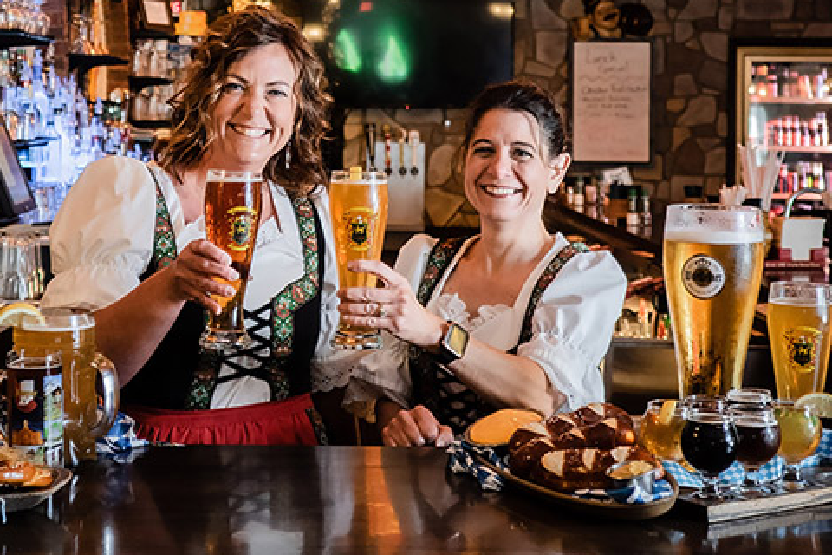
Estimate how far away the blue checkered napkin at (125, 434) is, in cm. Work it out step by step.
Endpoints: (131, 417), (101, 457)
True size ≈ 6.6 cm
Apparent size = √((131 − 101)² + (457 − 417)²) = 50 px
Focal length ≈ 1130 px
Distance = focal length × true size ÷ apparent size = 1130 × 6.6 ÷ 50 = 149.2 cm
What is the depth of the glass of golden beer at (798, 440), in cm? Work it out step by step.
Endpoints: (793, 401), (798, 489)
True size ≈ 10.7 cm
Apparent size = √((798 − 793)² + (489 − 401)²) = 88 px
Distance = focal length × true size ÷ apparent size = 1130 × 10.7 ÷ 88 = 137.4 cm
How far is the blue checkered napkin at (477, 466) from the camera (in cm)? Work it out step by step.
Endpoints: (445, 452), (504, 483)
True size ≈ 8.1 cm
Apparent size = √((504 − 445)² + (483 − 452)²) = 67 px
Distance = focal length × true size ÷ apparent size = 1130 × 8.1 ÷ 67 = 136.6 cm
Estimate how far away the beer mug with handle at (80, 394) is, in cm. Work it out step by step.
Endpoints: (22, 313), (95, 458)
True size ≈ 21.0 cm
Apparent size = √((95 − 22)² + (458 − 313)²) = 162 px
Distance = focal length × true size ÷ apparent size = 1130 × 21.0 ÷ 162 = 146.5 cm
